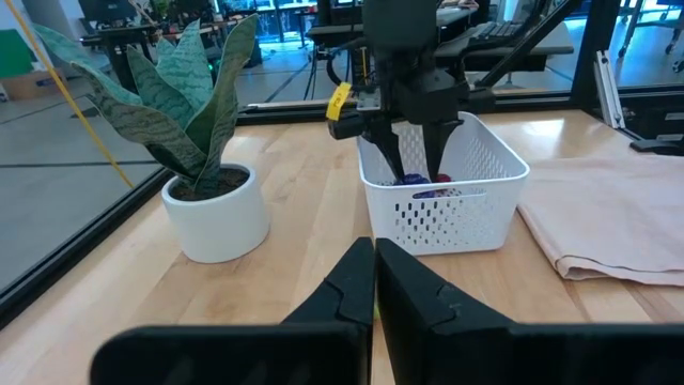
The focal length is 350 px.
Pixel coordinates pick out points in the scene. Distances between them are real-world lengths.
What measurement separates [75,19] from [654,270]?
5091 mm

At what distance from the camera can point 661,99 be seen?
0.644 meters

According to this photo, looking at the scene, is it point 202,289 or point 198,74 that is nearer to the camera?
point 202,289

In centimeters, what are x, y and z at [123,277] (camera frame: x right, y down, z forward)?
(-22.9, 8.5, 35.4)

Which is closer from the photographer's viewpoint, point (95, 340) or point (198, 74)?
point (95, 340)

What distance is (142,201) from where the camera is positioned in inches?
19.27

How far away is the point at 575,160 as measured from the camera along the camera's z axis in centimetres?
47.3

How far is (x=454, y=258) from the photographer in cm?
33.5

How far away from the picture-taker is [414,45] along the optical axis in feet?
0.928

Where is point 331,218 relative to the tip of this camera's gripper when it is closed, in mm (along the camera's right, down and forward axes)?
(-26, 9, 307)

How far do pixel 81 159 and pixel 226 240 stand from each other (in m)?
3.410

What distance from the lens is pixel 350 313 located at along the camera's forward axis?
61 millimetres

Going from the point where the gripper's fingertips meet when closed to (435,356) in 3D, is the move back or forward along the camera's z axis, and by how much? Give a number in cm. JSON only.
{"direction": "back", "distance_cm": 5.3}

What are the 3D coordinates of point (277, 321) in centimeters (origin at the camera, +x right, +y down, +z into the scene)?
(-5.7, 10.6, 29.0)

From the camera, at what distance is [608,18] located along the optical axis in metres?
0.599

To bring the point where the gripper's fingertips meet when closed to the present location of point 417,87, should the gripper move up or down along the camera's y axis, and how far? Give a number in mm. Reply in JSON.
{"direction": "up", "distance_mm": 116}

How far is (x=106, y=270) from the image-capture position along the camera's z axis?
36.7cm

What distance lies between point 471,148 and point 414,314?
1.377 ft

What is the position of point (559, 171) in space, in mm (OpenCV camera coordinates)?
(285, -31, 456)

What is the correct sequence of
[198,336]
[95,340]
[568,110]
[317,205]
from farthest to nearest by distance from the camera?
[568,110], [317,205], [95,340], [198,336]

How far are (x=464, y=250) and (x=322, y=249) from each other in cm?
14.3

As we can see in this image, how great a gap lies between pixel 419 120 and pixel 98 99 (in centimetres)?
26.3

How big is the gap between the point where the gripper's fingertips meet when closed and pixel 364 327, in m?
0.055

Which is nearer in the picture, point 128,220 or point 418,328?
point 418,328

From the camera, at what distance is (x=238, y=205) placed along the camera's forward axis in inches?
13.75

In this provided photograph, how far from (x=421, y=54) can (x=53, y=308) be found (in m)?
0.412

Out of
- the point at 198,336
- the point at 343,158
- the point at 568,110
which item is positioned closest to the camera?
the point at 198,336
